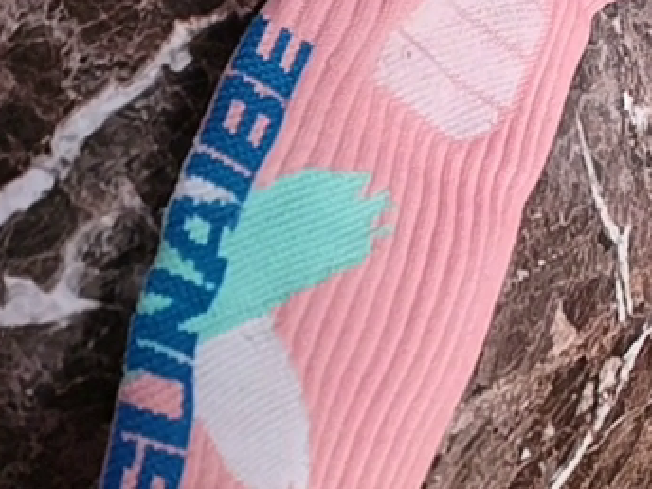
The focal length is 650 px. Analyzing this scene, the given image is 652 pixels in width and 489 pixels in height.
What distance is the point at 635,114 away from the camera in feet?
0.657

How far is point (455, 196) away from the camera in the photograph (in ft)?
0.452

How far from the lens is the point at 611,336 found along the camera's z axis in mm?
199

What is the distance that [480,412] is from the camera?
166 mm

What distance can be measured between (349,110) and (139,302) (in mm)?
53

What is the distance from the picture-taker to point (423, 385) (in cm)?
13.5

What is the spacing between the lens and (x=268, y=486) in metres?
0.116

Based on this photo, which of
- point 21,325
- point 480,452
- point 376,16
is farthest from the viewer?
point 480,452

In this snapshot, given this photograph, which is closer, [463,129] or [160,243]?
[160,243]

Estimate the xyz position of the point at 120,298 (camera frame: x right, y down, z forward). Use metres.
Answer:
(-0.036, 0.009, 0.111)

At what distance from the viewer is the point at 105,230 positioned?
10.9cm

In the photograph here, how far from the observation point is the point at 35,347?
0.103 metres

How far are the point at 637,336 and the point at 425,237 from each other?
122 millimetres

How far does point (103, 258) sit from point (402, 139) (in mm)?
63

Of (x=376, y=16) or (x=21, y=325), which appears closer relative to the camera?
(x=21, y=325)

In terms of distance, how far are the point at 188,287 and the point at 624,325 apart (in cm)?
15.8

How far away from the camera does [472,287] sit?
0.461ft

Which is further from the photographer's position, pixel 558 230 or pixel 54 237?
pixel 558 230

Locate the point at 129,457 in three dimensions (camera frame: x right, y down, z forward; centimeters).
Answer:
(-3.2, 3.6, 10.1)

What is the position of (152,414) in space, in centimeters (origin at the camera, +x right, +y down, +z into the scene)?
(-2.9, 2.8, 10.4)

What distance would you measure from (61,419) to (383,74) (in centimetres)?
9.0

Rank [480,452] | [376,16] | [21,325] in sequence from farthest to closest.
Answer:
[480,452]
[376,16]
[21,325]
